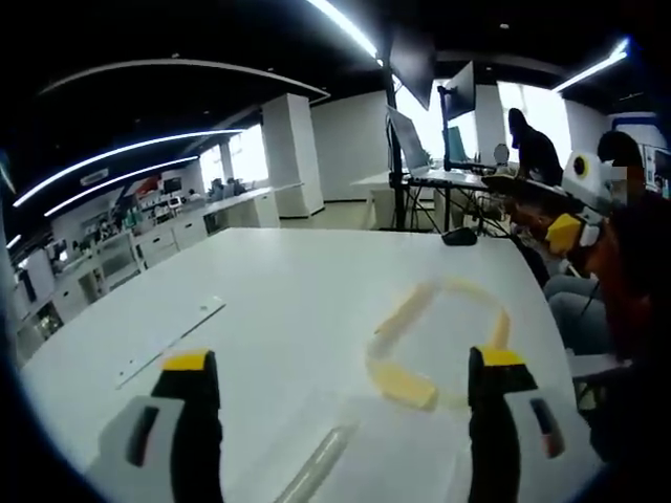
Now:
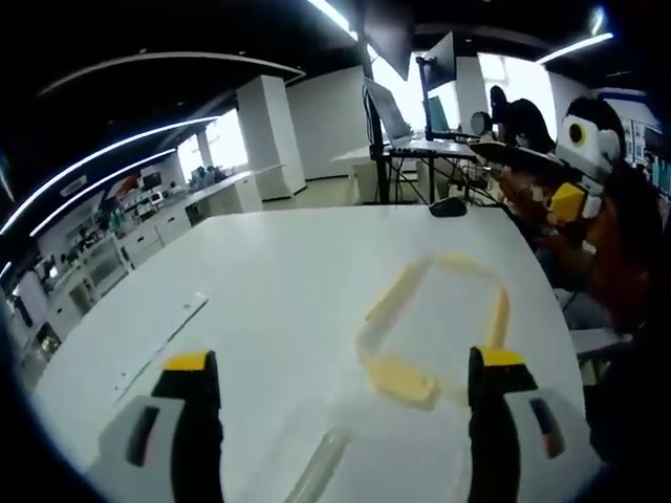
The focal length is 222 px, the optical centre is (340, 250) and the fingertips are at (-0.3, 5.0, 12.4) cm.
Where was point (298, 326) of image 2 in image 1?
[310, 335]
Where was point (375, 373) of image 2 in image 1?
[381, 379]
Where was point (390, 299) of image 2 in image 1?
[399, 316]
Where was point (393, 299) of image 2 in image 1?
[402, 316]
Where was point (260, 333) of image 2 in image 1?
[273, 338]
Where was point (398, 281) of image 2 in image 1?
[408, 300]
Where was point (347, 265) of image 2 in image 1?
[361, 285]
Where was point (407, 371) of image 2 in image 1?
[411, 379]
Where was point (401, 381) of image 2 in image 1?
[405, 388]
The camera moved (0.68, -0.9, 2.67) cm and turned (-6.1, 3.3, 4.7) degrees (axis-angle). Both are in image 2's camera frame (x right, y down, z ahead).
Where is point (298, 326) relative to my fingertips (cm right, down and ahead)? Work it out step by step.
Match in image 1: (310, 335)
Lens distortion: too large to triangulate
Estimated depth ≈ 27.0 cm
Right of the camera ≈ -5.4 cm
Down from the camera ≈ 9.9 cm
Offset = (right, down, depth) - fingertips = (-5.4, 9.9, 27.0) - (-0.3, 5.0, 12.4) = (-5.1, 4.9, 14.6) cm
Between the fingers? no
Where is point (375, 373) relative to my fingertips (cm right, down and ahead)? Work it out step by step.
Match in image 1: (381, 379)
Lens distortion: too large to triangulate
Estimated depth ≈ 18.5 cm
Right of the camera ≈ 3.4 cm
Down from the camera ≈ 11.7 cm
Offset = (right, down, depth) - fingertips = (3.4, 11.7, 18.5) - (-0.3, 5.0, 12.4) = (3.7, 6.7, 6.1) cm
Between the fingers? no
